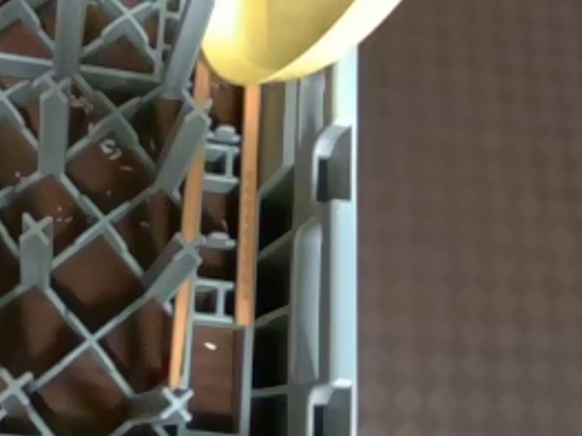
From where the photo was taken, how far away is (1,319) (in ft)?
0.990

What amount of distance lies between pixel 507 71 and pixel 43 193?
26.7 centimetres

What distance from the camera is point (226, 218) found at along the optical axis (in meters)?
0.345

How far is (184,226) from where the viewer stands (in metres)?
0.326

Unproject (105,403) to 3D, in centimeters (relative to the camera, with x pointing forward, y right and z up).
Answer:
(30.8, -8.2, -8.2)

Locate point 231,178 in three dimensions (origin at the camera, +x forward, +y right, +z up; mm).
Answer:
(343, -29, 19)

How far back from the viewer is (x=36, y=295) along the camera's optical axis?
0.309 metres

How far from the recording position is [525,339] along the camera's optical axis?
1.259 ft

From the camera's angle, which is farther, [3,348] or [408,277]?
[408,277]

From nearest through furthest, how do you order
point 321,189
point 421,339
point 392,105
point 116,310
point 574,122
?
1. point 321,189
2. point 116,310
3. point 421,339
4. point 392,105
5. point 574,122

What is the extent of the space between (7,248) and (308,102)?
148 millimetres

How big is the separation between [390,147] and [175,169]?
13.3 cm

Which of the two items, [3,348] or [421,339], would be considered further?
[421,339]

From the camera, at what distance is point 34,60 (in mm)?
328

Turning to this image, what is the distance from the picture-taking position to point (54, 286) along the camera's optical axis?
313mm

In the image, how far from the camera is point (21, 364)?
30.0 centimetres

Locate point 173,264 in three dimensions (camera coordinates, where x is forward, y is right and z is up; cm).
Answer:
(25.6, -4.3, -1.7)

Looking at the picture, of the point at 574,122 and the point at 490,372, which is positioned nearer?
the point at 490,372

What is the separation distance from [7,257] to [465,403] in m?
0.226

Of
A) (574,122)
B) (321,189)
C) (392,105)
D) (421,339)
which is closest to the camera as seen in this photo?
(321,189)

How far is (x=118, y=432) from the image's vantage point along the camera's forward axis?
0.293 metres

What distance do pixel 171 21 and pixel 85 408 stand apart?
194 mm
